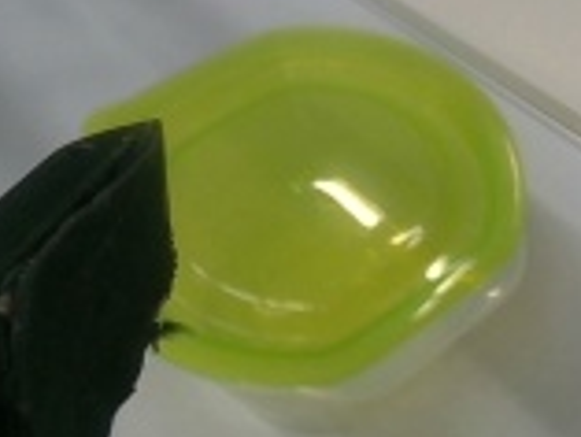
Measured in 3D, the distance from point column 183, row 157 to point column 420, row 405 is 0.09 m.
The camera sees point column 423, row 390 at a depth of 0.22 m.
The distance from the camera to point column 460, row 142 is 0.20 m.
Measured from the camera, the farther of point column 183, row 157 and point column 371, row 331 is point column 183, row 157.
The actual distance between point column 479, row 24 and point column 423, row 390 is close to 0.14 m.
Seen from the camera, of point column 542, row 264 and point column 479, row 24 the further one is point column 479, row 24.
